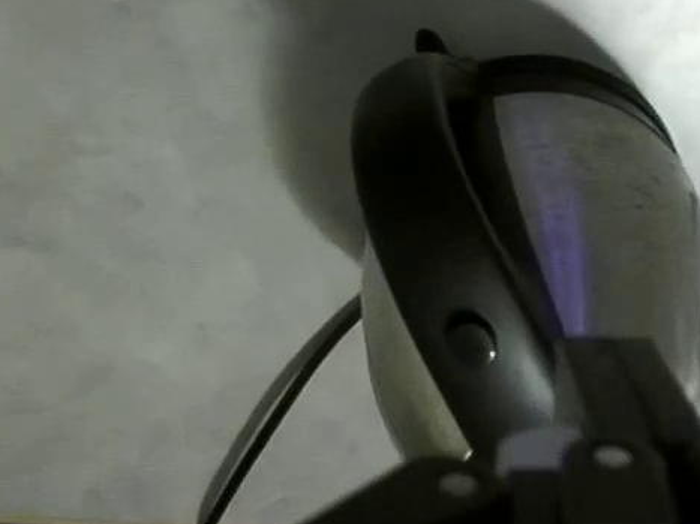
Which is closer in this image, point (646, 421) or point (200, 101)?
point (646, 421)

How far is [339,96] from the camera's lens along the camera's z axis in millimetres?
538

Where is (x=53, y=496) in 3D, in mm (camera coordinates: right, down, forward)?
(-181, 144, 685)

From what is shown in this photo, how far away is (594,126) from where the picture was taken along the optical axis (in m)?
0.459

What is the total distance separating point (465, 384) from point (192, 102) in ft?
0.846

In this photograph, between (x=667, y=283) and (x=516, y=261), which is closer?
(x=516, y=261)

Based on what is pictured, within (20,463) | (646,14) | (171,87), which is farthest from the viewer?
(20,463)

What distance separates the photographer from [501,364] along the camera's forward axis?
34.0cm

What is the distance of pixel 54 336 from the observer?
623 millimetres

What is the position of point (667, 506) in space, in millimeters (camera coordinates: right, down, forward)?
(34, 26, 114)

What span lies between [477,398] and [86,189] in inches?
11.78

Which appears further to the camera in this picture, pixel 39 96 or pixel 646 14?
pixel 39 96

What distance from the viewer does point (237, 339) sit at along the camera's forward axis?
2.020ft

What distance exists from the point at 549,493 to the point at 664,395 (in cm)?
2.7

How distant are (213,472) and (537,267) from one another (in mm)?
361

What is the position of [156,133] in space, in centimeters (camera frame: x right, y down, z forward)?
(-9.5, -6.3, 55.4)

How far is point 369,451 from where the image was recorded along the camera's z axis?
0.653 metres

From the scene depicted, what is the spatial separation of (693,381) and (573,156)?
106 mm

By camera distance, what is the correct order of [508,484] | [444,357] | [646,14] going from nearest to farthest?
[508,484] < [444,357] < [646,14]

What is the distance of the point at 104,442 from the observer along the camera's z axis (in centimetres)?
66.0

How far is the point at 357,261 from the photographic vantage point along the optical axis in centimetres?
58.5

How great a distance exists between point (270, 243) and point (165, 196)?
0.192 ft

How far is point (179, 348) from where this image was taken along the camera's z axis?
2.041ft
